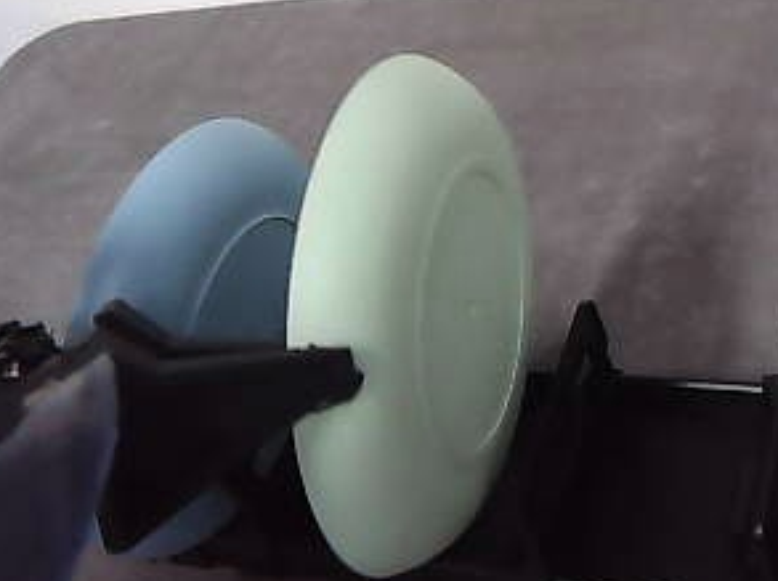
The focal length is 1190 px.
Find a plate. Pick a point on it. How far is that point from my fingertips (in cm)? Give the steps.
Where the fingertips would meet: pixel (516, 377), depth ≈ 13.4 cm
Plate: pixel (410, 271), depth ≈ 41.3 cm
Ahead = object depth - fingertip depth = 41.3 - 13.4 = 27.9 cm
Right of the fingertips ≈ -3.7 cm
Down from the fingertips ≈ 1.7 cm
Total distance = √(ahead² + right² + down²) = √(27.9² + (-3.7)² + 1.7²) = 28.2 cm
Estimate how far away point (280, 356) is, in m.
0.376
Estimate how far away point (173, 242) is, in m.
0.480
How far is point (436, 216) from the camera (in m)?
0.429
